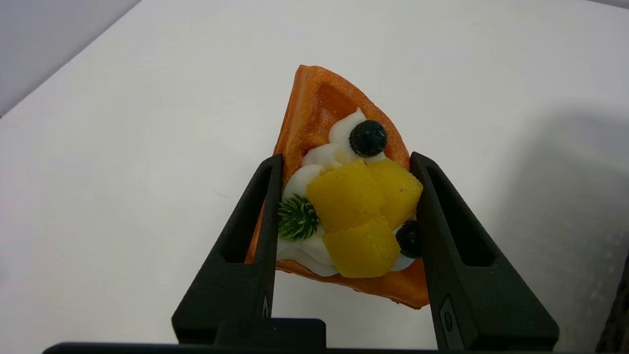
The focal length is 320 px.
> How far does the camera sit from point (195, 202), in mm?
around 292 millimeters
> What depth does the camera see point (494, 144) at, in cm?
around 28.8 centimeters
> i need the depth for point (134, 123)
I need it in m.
around 0.355 meters
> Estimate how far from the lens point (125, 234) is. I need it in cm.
around 28.6 centimeters
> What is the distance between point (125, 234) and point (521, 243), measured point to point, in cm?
around 33.1 centimeters
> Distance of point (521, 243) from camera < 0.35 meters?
yes
